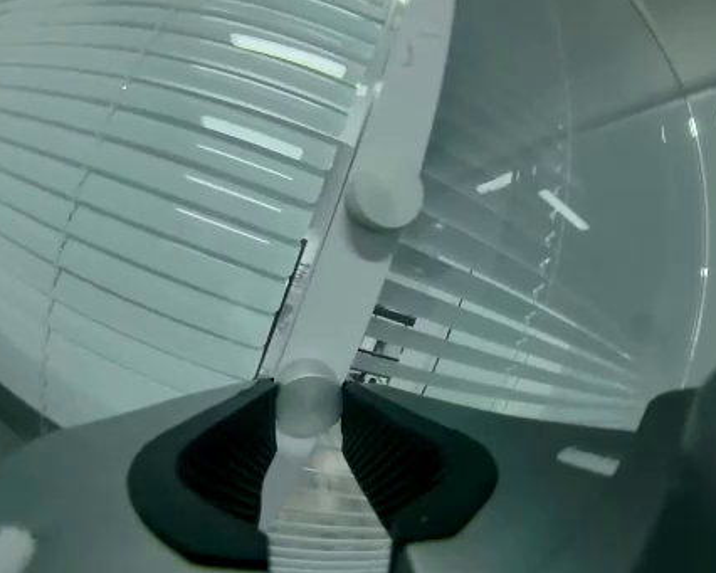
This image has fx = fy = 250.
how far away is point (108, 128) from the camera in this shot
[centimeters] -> 8.3 centimeters.
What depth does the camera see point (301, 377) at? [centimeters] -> 10.3 centimeters.
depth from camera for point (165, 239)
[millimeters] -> 106 millimeters.
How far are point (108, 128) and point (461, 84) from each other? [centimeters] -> 23.3 centimeters.
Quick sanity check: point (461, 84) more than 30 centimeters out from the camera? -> Nope.
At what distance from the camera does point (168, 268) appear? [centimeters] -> 10.9 centimeters.
